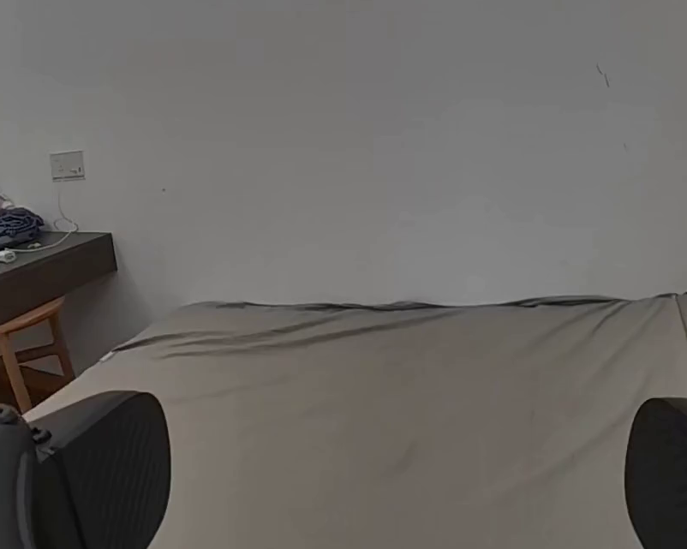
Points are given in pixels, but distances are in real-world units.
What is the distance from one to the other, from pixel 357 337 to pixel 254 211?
0.510 metres

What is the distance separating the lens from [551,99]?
46.64 inches

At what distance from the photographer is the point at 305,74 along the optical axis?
4.334 ft

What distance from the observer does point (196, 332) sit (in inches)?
54.34

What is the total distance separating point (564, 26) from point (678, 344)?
89.5 cm

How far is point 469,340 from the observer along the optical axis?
120.7cm

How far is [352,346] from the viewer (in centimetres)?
124.9

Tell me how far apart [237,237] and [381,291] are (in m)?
0.483

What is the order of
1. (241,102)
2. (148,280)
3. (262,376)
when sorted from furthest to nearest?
(148,280) > (241,102) > (262,376)

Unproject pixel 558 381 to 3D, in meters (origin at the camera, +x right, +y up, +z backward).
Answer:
(0.440, -0.240, -0.953)

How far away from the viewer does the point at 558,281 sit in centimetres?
134.2

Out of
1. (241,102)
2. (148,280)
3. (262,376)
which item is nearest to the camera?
(262,376)

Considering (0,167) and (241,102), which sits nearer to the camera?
(241,102)

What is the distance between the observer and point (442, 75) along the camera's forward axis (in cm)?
123.5

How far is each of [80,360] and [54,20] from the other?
1.348 meters

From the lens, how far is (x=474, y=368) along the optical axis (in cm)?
106.4

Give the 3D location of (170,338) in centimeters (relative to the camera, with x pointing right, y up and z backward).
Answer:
(-49.6, -19.6, -135.6)

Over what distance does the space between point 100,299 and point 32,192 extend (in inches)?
20.00

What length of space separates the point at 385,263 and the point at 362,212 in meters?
0.165

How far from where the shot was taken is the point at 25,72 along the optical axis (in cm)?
155.6

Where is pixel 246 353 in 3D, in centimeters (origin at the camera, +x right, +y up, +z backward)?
(-25.0, -20.7, -124.6)

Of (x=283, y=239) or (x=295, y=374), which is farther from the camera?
(x=283, y=239)
